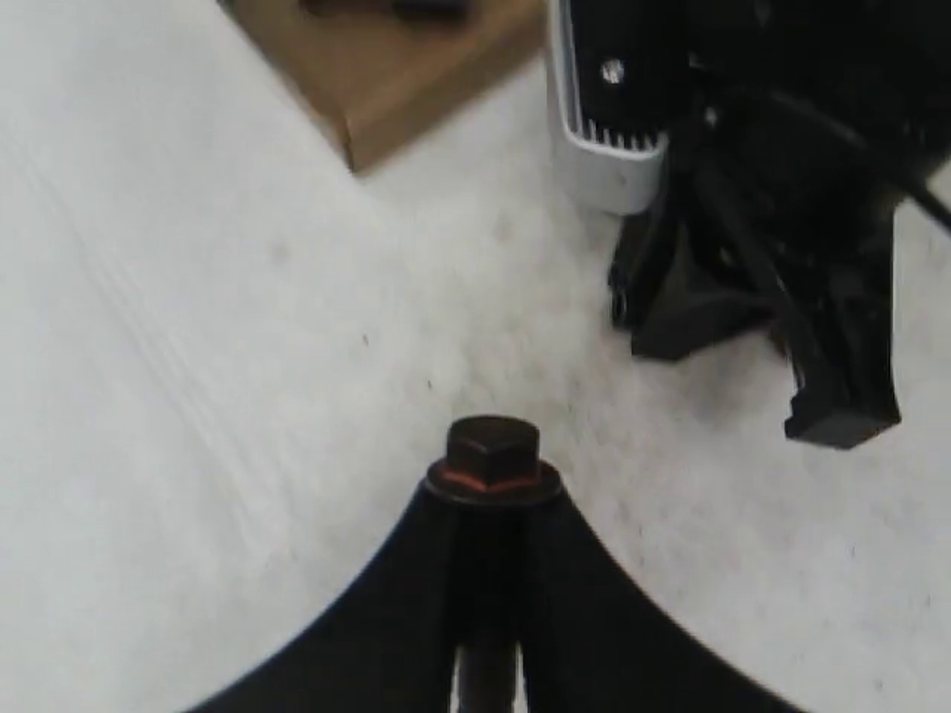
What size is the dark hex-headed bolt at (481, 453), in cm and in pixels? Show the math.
True size: about 1.3 cm
Endpoints: (446, 453), (538, 453)
Size in the image = 538 - 446 = 92 px
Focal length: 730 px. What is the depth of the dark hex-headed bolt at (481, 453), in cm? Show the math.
Distance = focal length * true size / size in the image = 730 * 1.3 / 92 = 10.3 cm
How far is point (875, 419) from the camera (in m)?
0.215
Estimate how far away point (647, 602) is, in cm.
8.2
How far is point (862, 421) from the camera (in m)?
0.217
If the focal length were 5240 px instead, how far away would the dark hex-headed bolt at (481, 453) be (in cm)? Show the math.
Distance = focal length * true size / size in the image = 5240 * 1.3 / 92 = 74.0 cm
